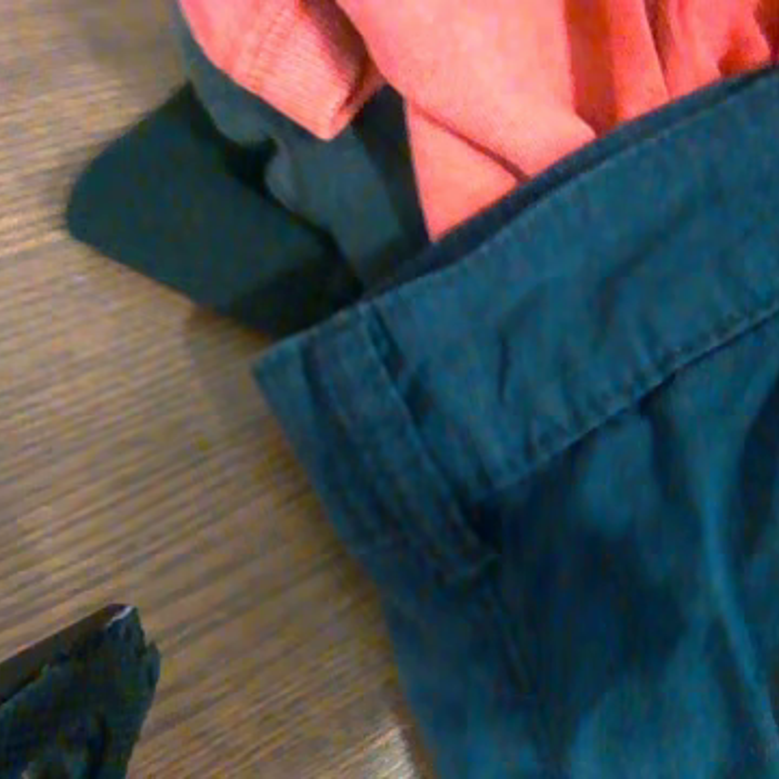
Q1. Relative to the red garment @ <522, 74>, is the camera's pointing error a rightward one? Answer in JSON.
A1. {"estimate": "no"}

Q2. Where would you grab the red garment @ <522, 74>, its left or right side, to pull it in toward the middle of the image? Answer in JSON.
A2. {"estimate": "left"}

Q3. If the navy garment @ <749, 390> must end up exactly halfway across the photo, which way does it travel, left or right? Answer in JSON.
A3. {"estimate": "left"}

